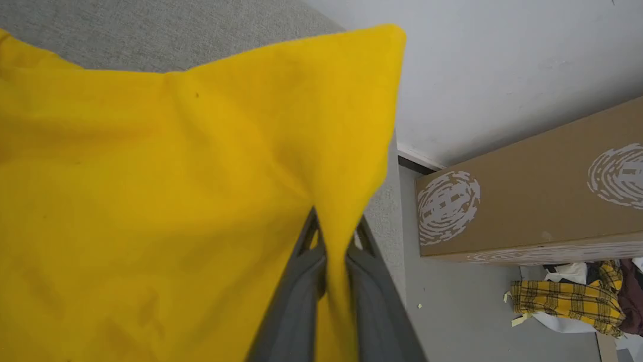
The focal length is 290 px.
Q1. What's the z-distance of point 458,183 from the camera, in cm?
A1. 78.7

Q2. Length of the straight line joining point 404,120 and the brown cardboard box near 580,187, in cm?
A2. 38.6

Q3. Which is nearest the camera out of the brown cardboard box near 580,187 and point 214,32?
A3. point 214,32

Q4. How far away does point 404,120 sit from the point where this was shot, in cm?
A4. 73.4

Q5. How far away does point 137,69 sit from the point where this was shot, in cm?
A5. 19.5

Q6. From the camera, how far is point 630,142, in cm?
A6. 45.9

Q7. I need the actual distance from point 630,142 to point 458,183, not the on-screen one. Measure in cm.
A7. 37.1

